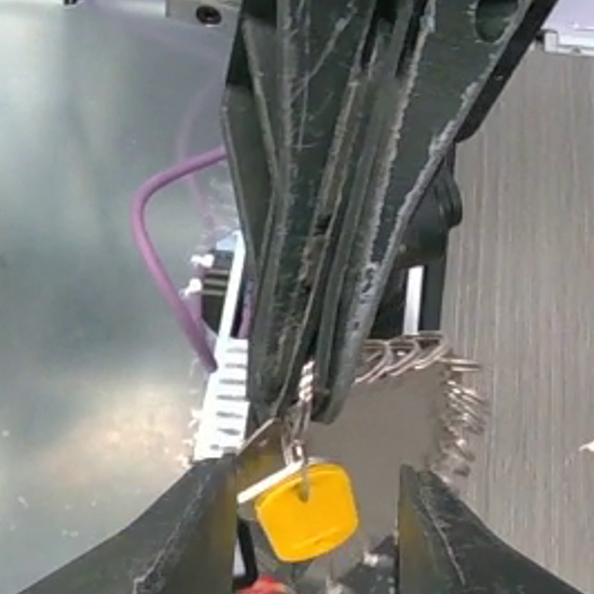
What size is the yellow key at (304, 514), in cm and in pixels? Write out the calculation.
True span ≈ 2.0 cm
Endpoints: (267, 533), (351, 491)
Apparent span = √((351 - 267)² + (533 - 491)²) = 94 px
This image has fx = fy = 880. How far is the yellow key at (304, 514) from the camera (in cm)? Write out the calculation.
Depth = focal length × true span / apparent span = 880 × 2.0 / 94 = 18.7 cm
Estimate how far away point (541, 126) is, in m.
0.632
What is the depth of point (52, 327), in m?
0.564
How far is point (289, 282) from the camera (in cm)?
16.0
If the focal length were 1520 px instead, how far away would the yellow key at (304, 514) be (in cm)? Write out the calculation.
Depth = focal length × true span / apparent span = 1520 × 2.0 / 94 = 32.3 cm
